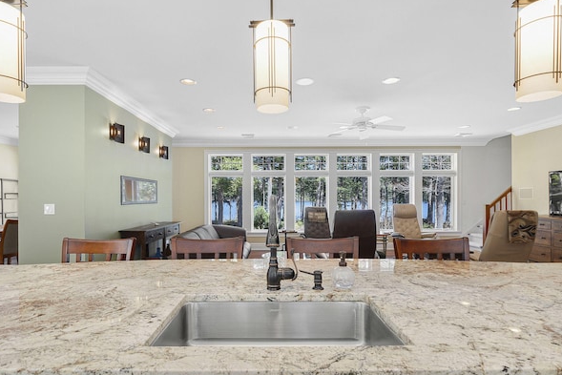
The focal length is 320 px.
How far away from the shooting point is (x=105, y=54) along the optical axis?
9.64ft

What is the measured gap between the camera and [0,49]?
121 centimetres

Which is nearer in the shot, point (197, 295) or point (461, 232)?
point (197, 295)

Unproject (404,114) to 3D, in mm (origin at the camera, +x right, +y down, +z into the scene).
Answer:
(1980, -1166, 5217)

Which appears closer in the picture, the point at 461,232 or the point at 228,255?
the point at 228,255

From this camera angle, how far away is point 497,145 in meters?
7.53

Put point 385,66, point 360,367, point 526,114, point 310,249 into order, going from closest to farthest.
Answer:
point 360,367
point 310,249
point 385,66
point 526,114

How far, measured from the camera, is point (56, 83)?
3.29m

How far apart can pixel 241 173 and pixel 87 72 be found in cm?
451

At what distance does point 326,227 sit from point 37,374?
502cm

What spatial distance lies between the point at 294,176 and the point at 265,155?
0.84 m

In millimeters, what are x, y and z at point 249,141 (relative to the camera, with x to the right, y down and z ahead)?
(-722, -1047, 7387)

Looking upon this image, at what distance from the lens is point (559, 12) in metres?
1.15

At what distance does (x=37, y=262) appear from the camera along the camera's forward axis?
3298 millimetres

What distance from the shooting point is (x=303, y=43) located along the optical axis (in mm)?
2757

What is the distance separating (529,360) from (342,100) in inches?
158

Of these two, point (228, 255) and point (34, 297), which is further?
point (228, 255)

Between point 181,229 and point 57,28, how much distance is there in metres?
5.46

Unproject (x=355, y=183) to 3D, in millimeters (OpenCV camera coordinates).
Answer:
(1755, -88, 7628)

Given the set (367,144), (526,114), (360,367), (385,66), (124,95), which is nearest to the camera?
(360,367)

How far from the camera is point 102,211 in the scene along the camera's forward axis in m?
3.66

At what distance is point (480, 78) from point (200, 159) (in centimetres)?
560

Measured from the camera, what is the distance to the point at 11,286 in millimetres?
1278
